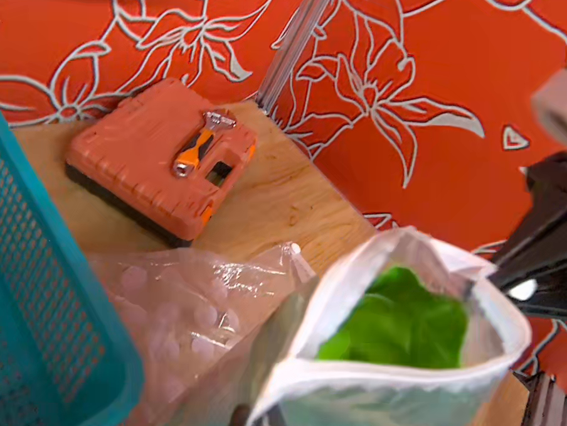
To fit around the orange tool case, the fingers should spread nineteen centimetres.
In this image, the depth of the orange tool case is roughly fifty-nine centimetres.
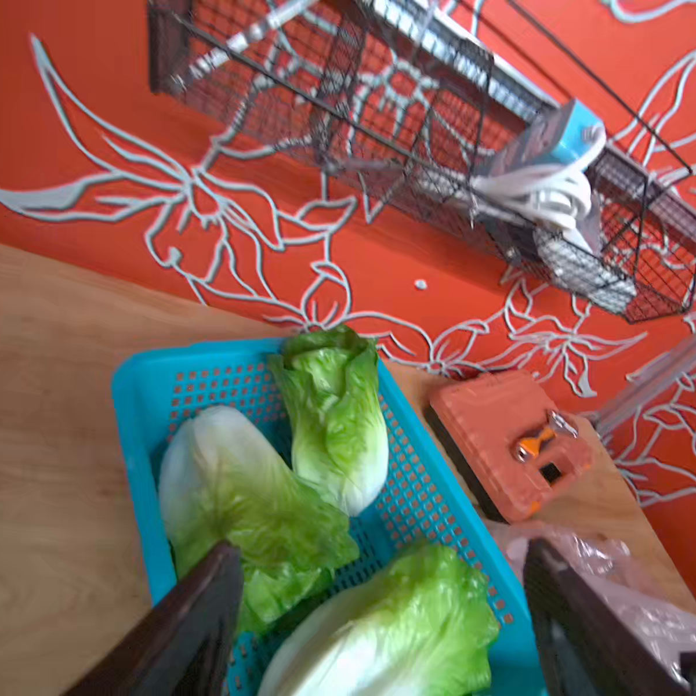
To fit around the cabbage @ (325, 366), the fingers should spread eight centimetres.
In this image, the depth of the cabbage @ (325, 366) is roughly thirty-four centimetres.
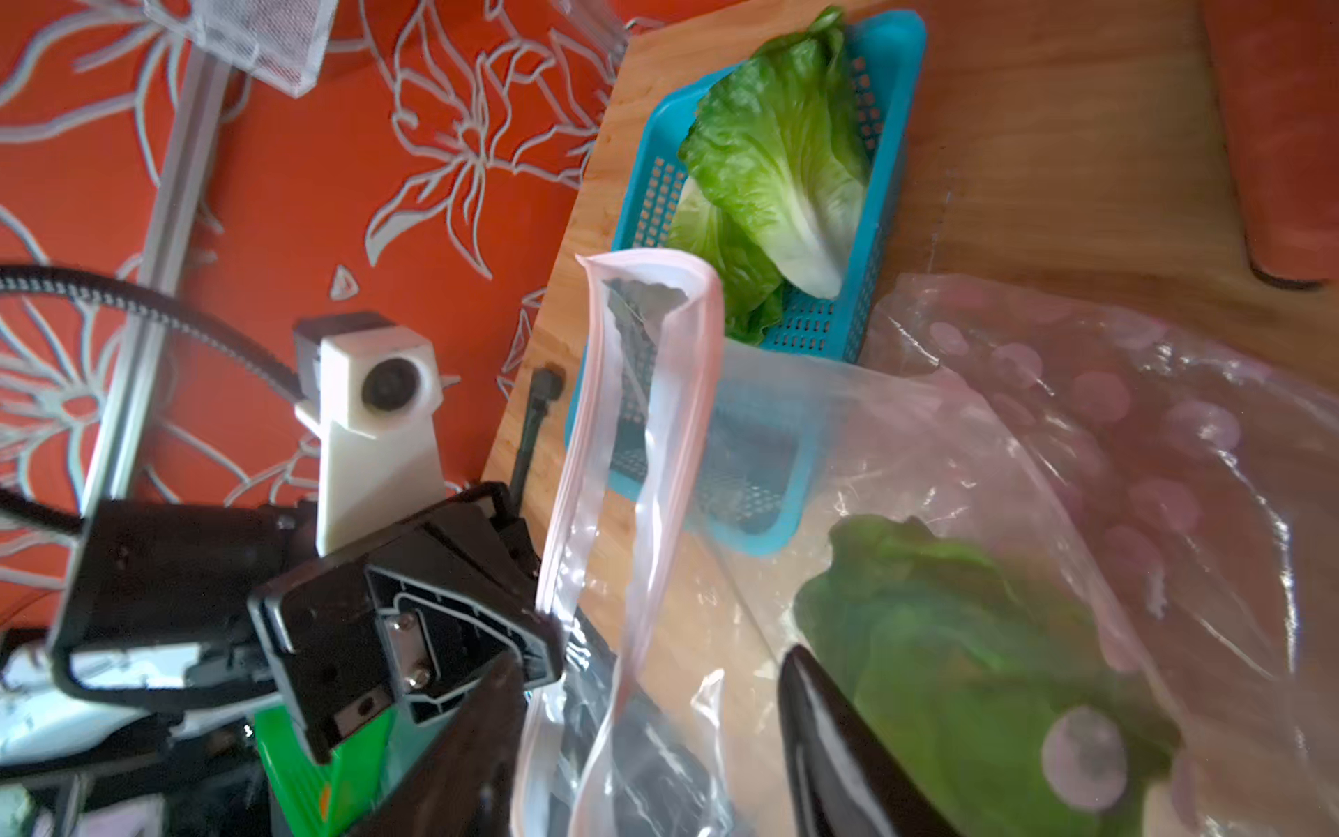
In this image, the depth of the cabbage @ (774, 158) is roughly thirty-three centimetres.
